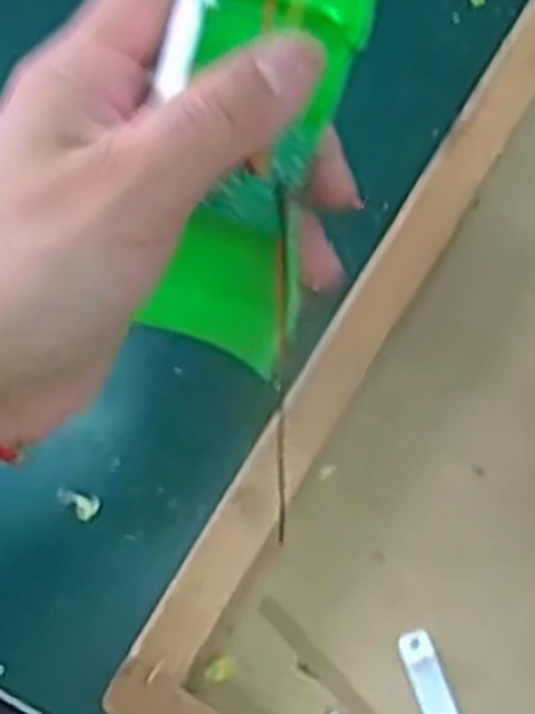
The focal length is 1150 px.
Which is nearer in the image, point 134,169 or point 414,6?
point 134,169

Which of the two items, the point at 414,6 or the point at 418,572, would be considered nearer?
the point at 418,572

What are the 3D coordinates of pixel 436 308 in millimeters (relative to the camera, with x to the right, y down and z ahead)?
(56, -16, 376)

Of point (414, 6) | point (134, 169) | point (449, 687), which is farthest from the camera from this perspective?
point (414, 6)

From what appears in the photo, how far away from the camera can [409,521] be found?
1.185 feet

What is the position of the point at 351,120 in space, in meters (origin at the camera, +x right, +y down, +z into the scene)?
(0.030, -0.083, 0.401)

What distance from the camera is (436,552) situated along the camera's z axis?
35.9 cm

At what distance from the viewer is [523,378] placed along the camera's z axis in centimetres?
37.0

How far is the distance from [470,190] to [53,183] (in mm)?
171

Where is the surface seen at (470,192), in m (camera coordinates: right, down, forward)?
(0.067, -0.054, 0.375)

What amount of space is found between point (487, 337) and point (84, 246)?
170 mm

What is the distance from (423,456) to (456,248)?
0.229ft

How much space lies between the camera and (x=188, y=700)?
0.337 metres

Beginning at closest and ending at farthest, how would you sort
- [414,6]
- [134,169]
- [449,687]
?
1. [134,169]
2. [449,687]
3. [414,6]

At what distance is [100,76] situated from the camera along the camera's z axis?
0.266 m

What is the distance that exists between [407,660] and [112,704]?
0.087 metres

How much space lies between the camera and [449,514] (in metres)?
0.362

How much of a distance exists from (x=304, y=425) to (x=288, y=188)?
0.097 meters

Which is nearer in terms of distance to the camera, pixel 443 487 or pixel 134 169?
pixel 134 169

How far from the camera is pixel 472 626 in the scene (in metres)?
0.352

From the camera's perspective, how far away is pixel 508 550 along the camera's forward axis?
0.359 m

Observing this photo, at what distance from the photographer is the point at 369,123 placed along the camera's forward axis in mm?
401
